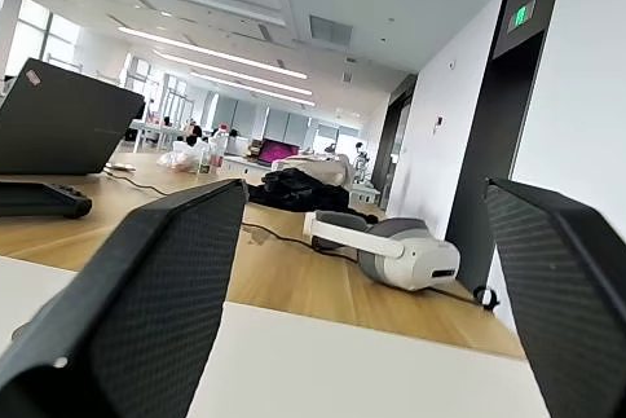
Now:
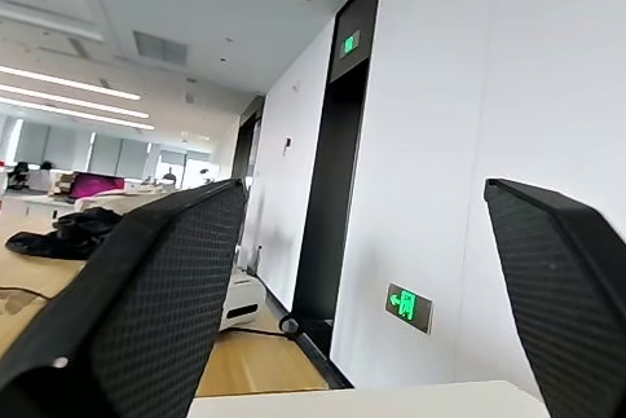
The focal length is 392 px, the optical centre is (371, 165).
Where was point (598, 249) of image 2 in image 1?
on the gripper
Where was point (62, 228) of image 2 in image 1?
[269, 182]
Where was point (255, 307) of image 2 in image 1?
[452, 272]
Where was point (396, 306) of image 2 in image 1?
hidden
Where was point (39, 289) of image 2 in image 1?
[269, 228]
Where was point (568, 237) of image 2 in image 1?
on the gripper
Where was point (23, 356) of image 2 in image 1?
on the gripper
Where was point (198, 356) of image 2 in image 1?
on the gripper
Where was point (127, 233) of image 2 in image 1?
on the gripper
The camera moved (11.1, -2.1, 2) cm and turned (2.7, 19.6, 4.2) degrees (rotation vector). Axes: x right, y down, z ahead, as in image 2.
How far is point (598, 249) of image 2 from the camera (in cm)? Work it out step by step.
Same point in image 1: it moves with the camera, so can't triangulate
Depth by eye ≈ 6.5 cm
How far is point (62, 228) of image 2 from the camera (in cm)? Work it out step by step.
Same point in image 1: (269, 182)
Lens distortion: small
Corrected for the turn = (269, 182) rotated by (-2.7, -19.6, -4.2) degrees = (107, 219)
Disparity in x = 107 − 62 = 45 px
Pixels from centre = 107 − 371 = -264 px
Depth = (focal length × move right − pixels from centre × move ahead) ÷ disparity = (392 × 11.1 − (-264) × 2) ÷ 45 = (4351.2 − (-528)) ÷ 45 = 4879.2 ÷ 45 = 108.4 cm
